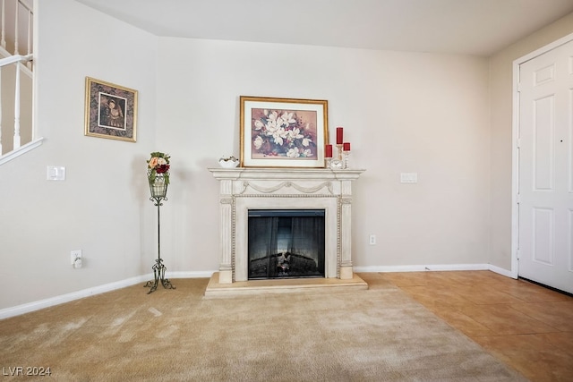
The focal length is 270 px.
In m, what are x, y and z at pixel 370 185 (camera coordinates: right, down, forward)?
(1.02, -0.07, 3.32)

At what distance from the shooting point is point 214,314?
2.20 meters

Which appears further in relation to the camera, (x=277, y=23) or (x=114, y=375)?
(x=277, y=23)

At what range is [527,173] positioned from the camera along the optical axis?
302cm

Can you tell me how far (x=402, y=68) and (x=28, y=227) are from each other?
414 cm

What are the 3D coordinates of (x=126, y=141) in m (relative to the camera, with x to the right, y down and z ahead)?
(-1.66, -0.51, 2.83)

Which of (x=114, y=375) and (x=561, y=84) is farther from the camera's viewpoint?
(x=561, y=84)

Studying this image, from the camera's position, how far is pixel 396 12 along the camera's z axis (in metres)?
2.58

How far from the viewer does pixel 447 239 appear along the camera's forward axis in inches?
135

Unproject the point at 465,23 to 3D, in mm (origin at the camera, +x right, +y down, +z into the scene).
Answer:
(1807, -1694, 2754)

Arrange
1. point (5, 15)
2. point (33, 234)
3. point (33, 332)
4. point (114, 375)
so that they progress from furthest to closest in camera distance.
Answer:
point (5, 15) → point (33, 234) → point (33, 332) → point (114, 375)

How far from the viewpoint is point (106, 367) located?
1513 millimetres

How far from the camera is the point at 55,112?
238 cm

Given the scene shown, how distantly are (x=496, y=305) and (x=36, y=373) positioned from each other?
3309 millimetres

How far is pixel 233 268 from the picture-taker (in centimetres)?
278

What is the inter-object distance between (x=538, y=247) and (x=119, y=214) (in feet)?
14.5

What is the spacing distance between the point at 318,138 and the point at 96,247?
2552mm

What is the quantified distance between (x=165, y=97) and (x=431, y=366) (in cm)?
336

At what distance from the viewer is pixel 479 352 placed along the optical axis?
5.48ft

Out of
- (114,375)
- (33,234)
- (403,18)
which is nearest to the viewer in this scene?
(114,375)

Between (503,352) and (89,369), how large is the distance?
2.42m

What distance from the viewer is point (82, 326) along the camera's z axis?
1.98m
